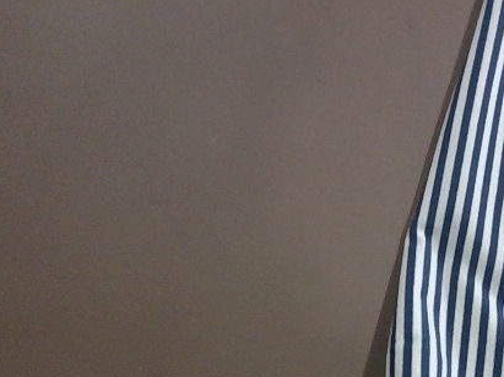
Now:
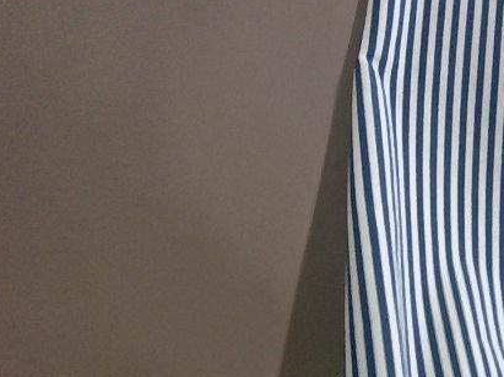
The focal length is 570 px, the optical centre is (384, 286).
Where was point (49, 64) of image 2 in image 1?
[46, 313]
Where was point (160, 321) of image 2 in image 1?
out of view
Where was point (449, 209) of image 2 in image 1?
out of view
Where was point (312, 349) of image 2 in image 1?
out of view
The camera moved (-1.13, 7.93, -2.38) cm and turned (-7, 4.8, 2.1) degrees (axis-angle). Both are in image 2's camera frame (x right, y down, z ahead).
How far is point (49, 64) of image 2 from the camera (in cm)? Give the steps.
Match in image 1: (46, 313)
Lens distortion: small
Without the rotation = (46, 313) rotated by (7, -4.8, -2.1) degrees = (-22, 257)
Disparity in y = 257 − 64 = 193 px
Pixels from centre = 257 − 286 = -29 px
Depth = (focal length × move down − pixels from centre × move ahead) / disparity = (570 × 7.93 − (-29) × (-2.38)) / 193 = (4520.1 − 69.02) / 193 = 4451.08 / 193 = 23.1 cm
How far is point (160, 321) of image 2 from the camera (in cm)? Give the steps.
Match in image 1: out of view, so can't triangulate
Depth ≈ 22.9 cm
